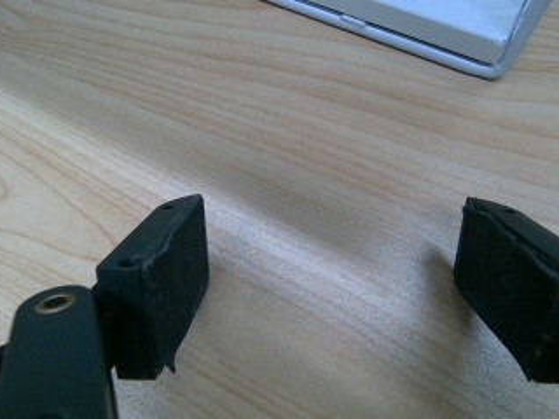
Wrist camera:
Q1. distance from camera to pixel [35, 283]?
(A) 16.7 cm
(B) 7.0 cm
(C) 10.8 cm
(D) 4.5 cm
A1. C

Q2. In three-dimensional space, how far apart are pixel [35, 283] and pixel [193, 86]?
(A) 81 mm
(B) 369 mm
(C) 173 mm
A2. A

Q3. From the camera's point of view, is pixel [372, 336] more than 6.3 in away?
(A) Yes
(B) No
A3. B

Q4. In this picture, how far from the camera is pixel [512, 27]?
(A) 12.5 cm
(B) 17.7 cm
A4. A

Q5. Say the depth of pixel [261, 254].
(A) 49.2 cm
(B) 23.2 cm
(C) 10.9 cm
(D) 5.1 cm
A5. C

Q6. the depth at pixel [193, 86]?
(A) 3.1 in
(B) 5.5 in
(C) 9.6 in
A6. B

